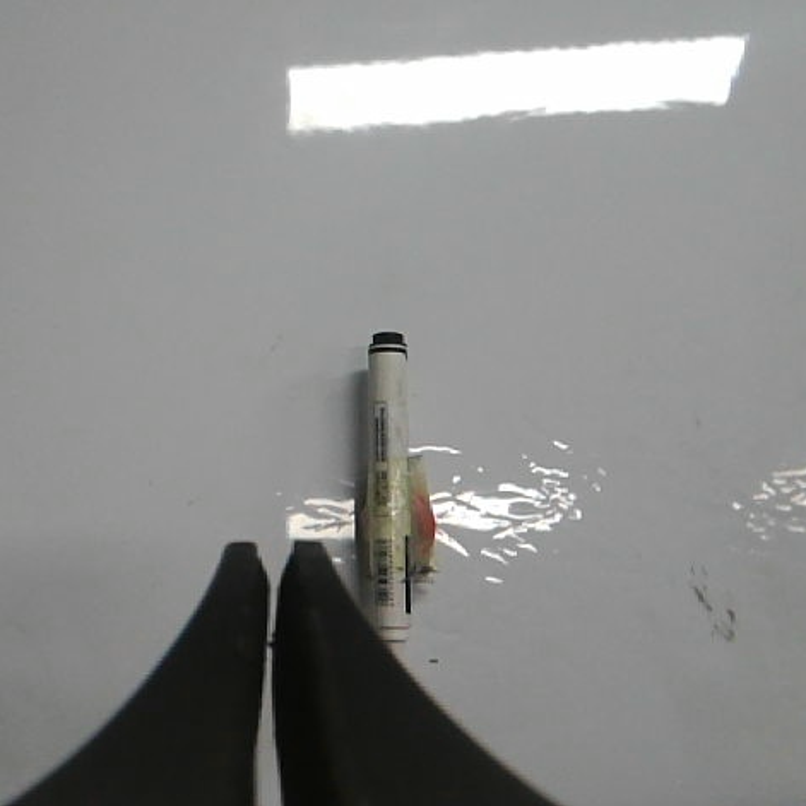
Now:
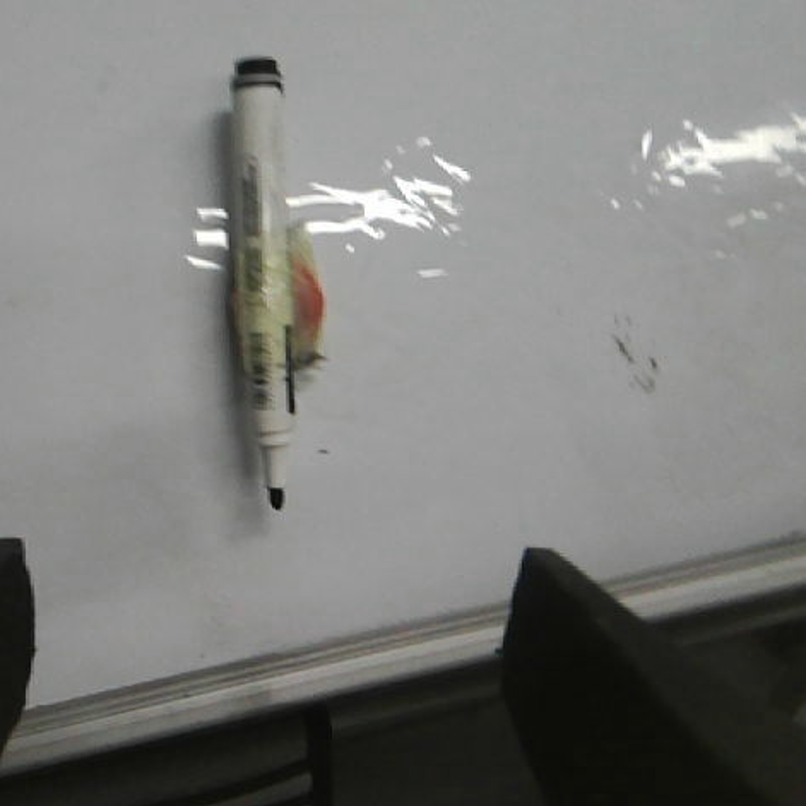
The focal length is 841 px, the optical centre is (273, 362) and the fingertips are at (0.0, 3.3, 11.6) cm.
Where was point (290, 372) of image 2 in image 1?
[408, 577]
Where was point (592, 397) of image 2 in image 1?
[676, 640]
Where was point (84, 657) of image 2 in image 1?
out of view
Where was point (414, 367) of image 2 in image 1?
[514, 592]
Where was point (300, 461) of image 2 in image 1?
[414, 664]
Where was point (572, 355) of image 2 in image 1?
[655, 597]
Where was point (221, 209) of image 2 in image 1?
[355, 445]
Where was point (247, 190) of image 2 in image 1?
[378, 426]
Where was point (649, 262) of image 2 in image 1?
[719, 522]
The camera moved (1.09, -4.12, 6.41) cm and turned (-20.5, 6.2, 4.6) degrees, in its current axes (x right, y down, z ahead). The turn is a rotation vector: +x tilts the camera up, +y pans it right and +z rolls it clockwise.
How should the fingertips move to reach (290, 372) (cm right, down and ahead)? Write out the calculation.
In image 1: (408, 577)
Lens distortion: small
With the camera's turn undone = (408, 577) rotated by (20.5, -6.2, -4.6) degrees = (317, 263)
Parallax in y = 263 - 372 = -109 px
Pixels from centre = 263 - 362 = -99 px
Depth = (focal length · move down - pixels from centre · move ahead) / parallax = (841 · (-4.12) - (-99) · 6.41) / (-109) = (-3464.92 - (-634.59)) / (-109) = -2830.33 / (-109) = 26.0 cm
Right of the camera = (x - centre x) · depth / focal length = (290 - 273) · 26.0 / 841 = 0.5 cm
Down from the camera = (y - centre y) · depth / focal length = (372 - 362) · 26.0 / 841 = 0.3 cm
From the fingertips = (right, down, depth) - fingertips = (0.5, 0.3, 26.0) - (0.0, 3.3, 11.6) = (0.5, -3.0, 14.4) cm
Between the fingers? no
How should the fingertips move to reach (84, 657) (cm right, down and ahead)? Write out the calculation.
In image 1: out of view, so can't triangulate
Estimated depth ≈ 28.5 cm
Right of the camera = (x - centre x) · depth / focal length = (84 - 273) · 28.5 / 841 = -6.4 cm
Down from the camera = (y - centre y) · depth / focal length = (657 - 362) · 28.5 / 841 = 10.0 cm
From the fingertips = (right, down, depth) - fingertips = (-6.4, 10.0, 28.5) - (0.0, 3.3, 11.6) = (-6.4, 6.7, 16.9) cm
Between the fingers? no
